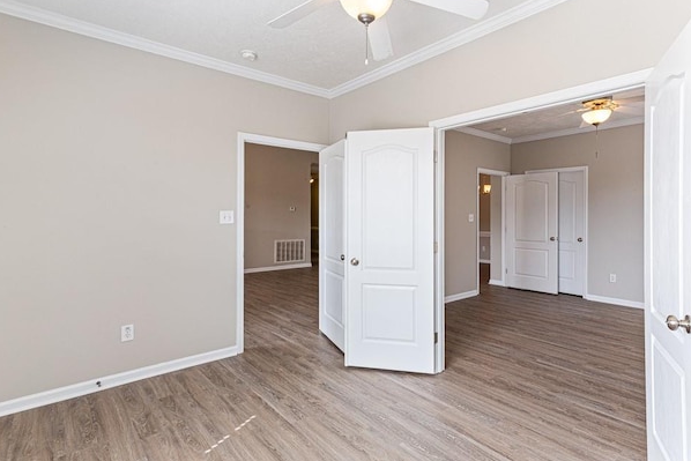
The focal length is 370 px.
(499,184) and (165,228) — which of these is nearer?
(165,228)

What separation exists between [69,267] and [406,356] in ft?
8.86

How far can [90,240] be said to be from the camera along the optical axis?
2855 mm

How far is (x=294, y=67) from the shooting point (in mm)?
3546

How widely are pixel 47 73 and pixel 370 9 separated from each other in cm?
247

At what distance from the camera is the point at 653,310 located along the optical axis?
174cm

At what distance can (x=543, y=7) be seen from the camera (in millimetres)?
2395

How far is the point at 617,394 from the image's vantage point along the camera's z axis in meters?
2.70

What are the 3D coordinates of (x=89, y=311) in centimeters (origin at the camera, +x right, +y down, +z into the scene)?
(-195, 62, 286)

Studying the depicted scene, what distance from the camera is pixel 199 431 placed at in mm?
2311

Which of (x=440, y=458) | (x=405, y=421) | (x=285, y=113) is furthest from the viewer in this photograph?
(x=285, y=113)

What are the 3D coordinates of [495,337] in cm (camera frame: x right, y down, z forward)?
(166, 119, 405)

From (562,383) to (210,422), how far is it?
267 cm

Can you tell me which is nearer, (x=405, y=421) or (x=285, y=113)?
(x=405, y=421)

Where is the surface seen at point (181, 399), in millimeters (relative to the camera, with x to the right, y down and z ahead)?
(-1198, 1238, 2733)

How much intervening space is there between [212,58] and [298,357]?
2.86 m

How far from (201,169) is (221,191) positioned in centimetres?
26

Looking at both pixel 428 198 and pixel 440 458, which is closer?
pixel 440 458

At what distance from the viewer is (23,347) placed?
262 centimetres

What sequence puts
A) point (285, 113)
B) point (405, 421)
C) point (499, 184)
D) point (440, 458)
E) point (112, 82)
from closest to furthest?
point (440, 458) < point (405, 421) < point (112, 82) < point (285, 113) < point (499, 184)

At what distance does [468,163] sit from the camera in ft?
19.8

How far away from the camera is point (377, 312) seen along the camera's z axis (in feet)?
10.6

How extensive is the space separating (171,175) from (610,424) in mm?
3731
